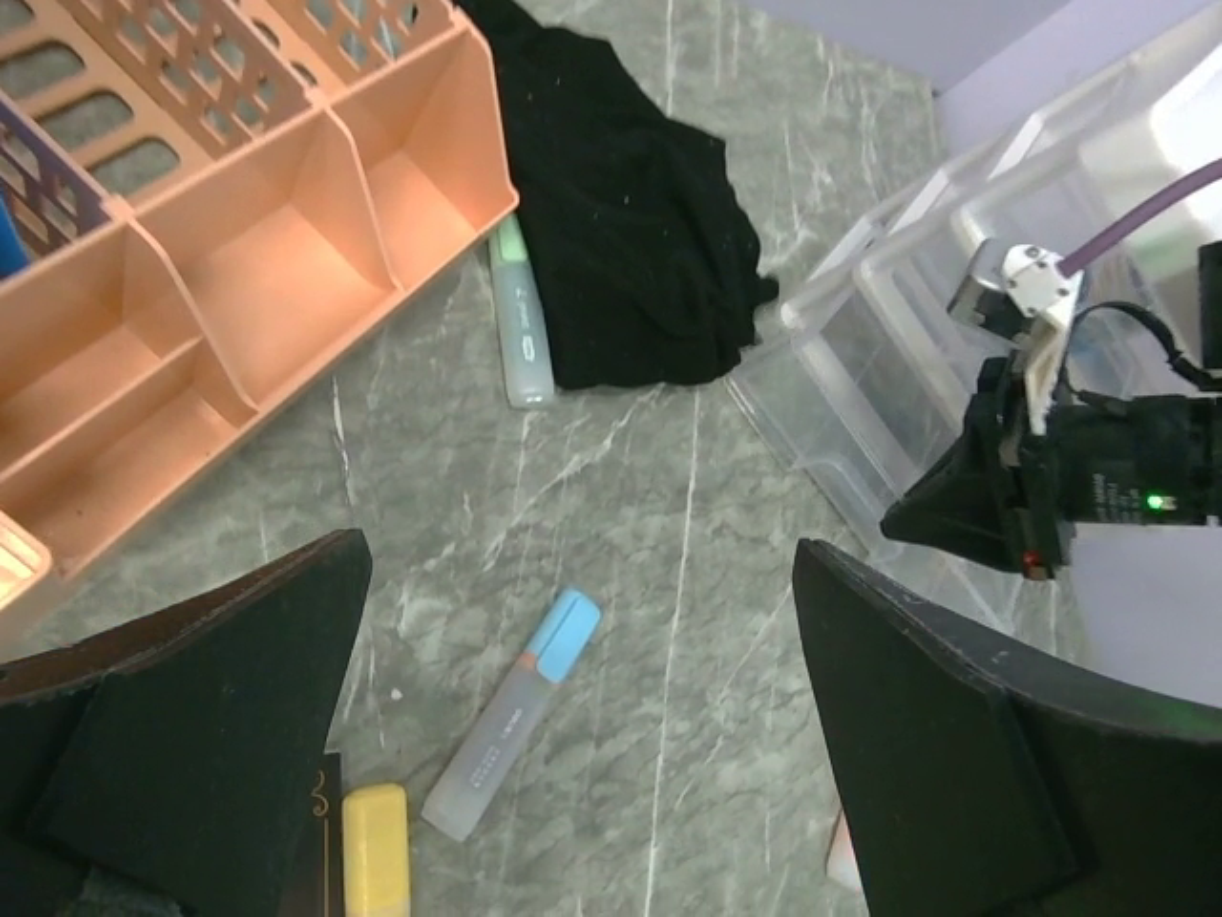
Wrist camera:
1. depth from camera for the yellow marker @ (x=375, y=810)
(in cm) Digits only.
28.1
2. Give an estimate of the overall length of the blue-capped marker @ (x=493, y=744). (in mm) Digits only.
115
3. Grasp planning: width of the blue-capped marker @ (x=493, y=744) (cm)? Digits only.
2.3
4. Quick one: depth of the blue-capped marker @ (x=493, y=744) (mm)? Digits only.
315
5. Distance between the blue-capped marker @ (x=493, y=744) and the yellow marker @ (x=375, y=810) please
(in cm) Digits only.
5.4
